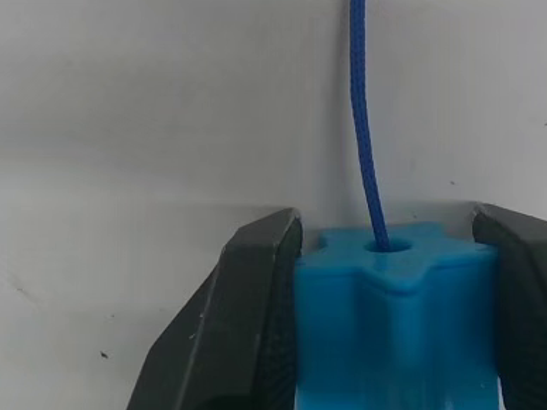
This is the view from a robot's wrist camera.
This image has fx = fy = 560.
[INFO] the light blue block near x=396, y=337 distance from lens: 7.5 cm
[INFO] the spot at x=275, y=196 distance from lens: 10.4 cm
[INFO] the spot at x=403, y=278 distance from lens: 7.6 cm
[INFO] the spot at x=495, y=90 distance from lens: 9.6 cm
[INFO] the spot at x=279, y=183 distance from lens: 10.3 cm
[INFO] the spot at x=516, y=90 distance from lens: 9.6 cm
